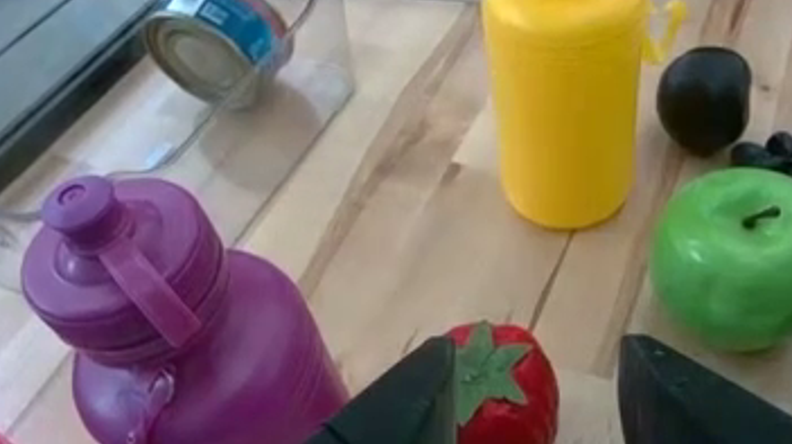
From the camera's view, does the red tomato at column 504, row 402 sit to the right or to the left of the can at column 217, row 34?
Right.
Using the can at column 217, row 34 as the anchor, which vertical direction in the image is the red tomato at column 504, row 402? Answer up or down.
Down.
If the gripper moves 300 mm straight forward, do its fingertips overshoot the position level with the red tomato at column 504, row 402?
Yes.
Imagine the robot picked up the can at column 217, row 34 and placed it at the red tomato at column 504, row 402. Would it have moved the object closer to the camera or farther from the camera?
Closer.
